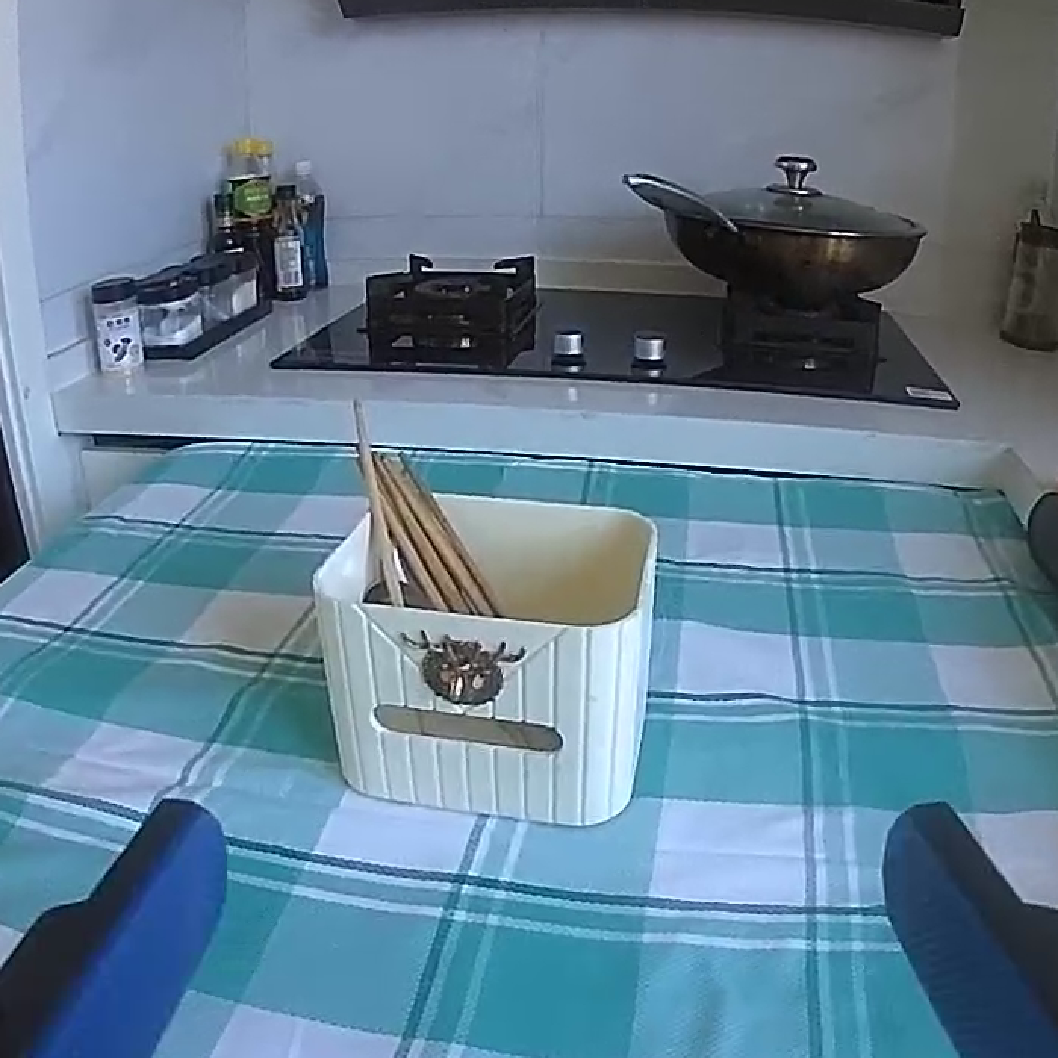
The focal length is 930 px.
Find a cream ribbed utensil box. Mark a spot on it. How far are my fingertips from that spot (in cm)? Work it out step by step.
Where the fingertips would meet: at (559, 802), depth ≈ 12.9 cm
Cream ribbed utensil box: at (510, 718), depth ≈ 44.0 cm
Ahead = object depth - fingertip depth = 44.0 - 12.9 = 31.1 cm
Right of the fingertips ≈ -2.0 cm
Down from the fingertips ≈ 4.6 cm
Distance = √(ahead² + right² + down²) = √(31.1² + (-2.0)² + 4.6²) = 31.5 cm
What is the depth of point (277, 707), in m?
0.55
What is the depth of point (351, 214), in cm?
138.5
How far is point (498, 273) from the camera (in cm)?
118.4
